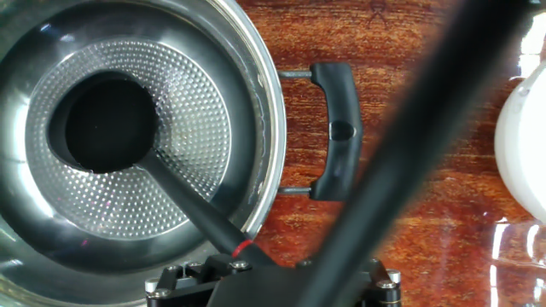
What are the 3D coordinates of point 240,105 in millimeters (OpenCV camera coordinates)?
(-35, -51, 366)

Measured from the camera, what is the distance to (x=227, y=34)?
1.055 feet

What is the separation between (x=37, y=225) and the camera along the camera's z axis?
0.351m

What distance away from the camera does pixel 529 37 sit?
40.8 centimetres

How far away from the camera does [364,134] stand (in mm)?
399

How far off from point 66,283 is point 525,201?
40.4 centimetres

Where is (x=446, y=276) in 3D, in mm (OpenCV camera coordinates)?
(177, 122, 402)

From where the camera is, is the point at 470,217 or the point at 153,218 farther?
the point at 470,217

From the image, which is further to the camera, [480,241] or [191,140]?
[480,241]

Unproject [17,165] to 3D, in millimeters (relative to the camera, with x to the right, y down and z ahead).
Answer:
(-236, 6, 352)

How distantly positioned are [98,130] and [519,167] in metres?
0.364

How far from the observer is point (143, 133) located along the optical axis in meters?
0.351

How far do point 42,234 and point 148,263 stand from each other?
101 millimetres

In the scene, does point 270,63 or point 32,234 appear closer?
point 270,63

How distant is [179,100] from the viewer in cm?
37.1

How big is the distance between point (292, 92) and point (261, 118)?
73mm

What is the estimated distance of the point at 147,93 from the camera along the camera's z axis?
1.185 feet

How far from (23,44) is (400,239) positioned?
1.324 ft

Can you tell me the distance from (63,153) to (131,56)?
0.357ft

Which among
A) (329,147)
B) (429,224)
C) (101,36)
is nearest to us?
(329,147)

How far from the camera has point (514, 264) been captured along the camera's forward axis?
1.336 ft

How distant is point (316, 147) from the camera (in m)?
0.396

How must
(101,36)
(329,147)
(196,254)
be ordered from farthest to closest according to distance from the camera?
(101,36)
(196,254)
(329,147)
